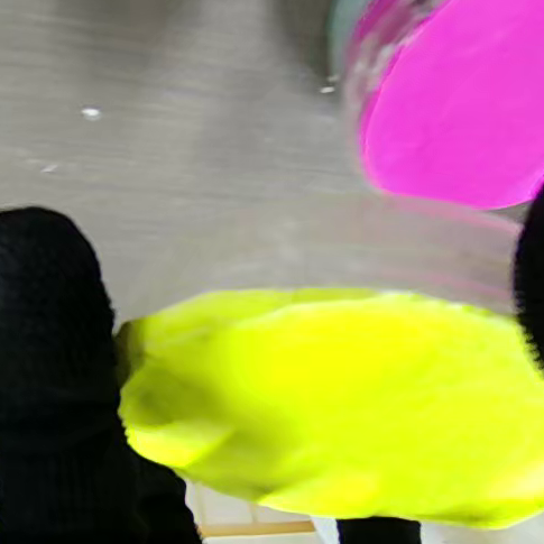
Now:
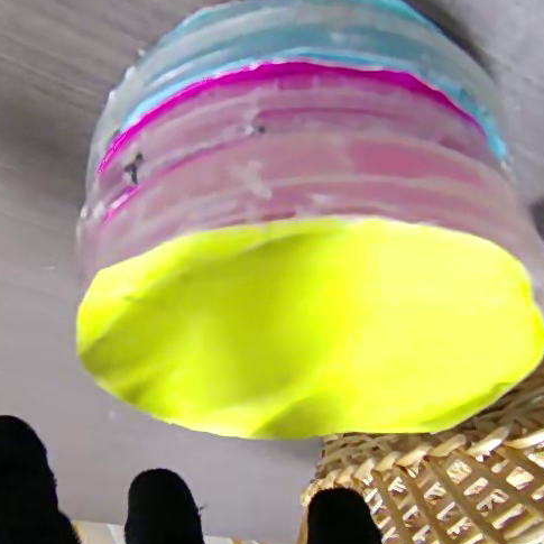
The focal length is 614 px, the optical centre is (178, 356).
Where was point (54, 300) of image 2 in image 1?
[263, 197]
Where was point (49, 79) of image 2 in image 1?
out of view
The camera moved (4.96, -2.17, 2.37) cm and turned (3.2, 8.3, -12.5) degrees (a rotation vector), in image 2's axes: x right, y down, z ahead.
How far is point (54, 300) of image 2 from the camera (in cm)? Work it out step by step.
Same point in image 1: (263, 197)
Lens distortion: small
With the camera's turn undone = (263, 197) rotated by (-3.2, -8.3, 12.5) degrees = (202, 247)
Shift in x = 202 - 54 = 148 px
Pixels from centre = 202 - 178 = 24 px
Depth = (focal length · move right - pixels from centre · move ahead) / shift = (614 · 4.96 - 24 · 2.37) / 148 = (3045.44 - 56.88) / 148 = 2988.56 / 148 = 20.2 cm
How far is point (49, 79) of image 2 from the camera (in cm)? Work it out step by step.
Same point in image 1: out of view, so can't triangulate
Depth by eye ≈ 12.3 cm
